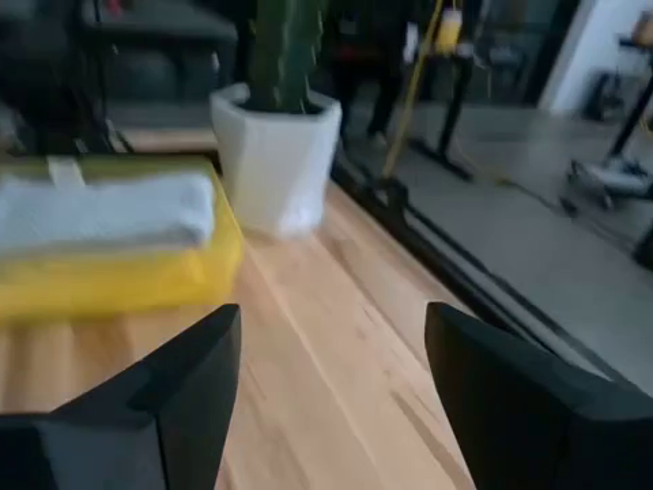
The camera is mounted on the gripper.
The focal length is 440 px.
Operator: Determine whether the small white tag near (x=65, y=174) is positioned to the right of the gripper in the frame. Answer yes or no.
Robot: no
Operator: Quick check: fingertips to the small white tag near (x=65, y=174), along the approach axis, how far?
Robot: 30.4 centimeters
